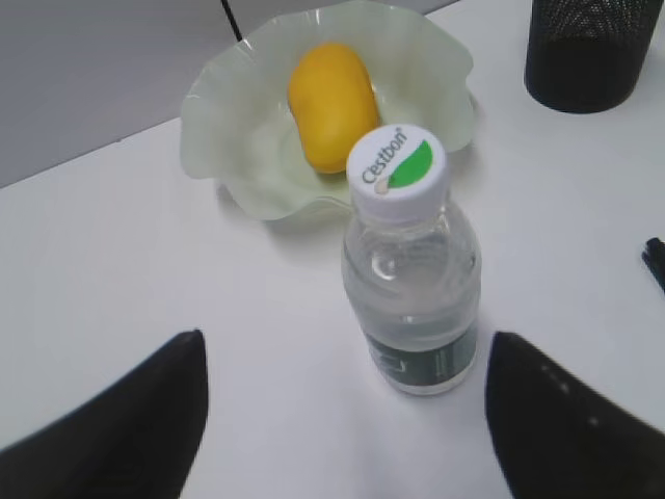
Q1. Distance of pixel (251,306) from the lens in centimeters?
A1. approximately 34.2 cm

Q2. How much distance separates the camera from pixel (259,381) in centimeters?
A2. approximately 31.3 cm

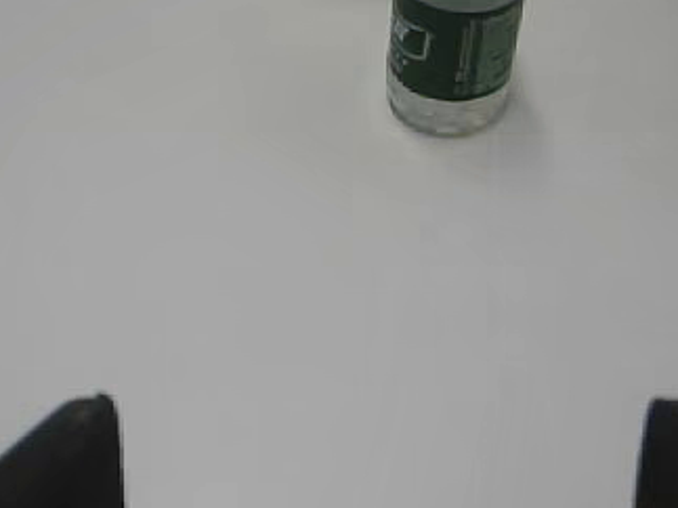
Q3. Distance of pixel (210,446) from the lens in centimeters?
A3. approximately 38.8 cm

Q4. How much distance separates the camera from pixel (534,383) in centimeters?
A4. approximately 40.6 cm

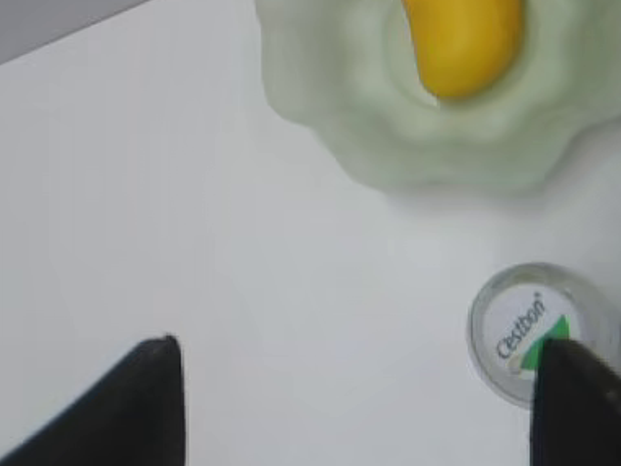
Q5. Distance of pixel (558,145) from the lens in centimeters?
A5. approximately 39.0 cm

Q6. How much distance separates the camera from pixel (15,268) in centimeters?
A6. approximately 52.7 cm

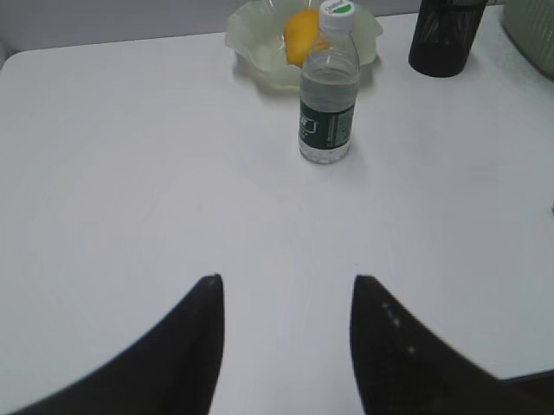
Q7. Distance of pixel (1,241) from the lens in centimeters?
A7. approximately 41.7 cm

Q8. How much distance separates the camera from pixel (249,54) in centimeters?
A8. approximately 56.7 cm

